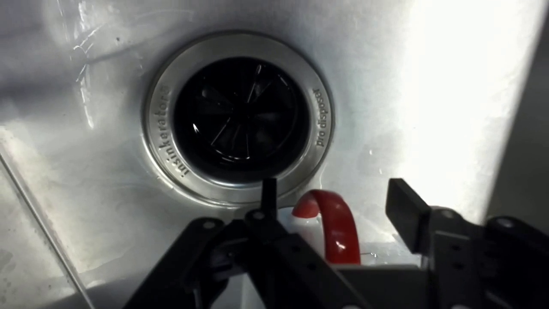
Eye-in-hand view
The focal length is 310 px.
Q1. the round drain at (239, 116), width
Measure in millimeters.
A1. 114 mm

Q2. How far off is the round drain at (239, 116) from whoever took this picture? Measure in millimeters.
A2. 216 mm

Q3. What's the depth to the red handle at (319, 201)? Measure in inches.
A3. 6.4 in

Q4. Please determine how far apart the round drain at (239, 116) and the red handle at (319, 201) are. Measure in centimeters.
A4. 8.8 cm

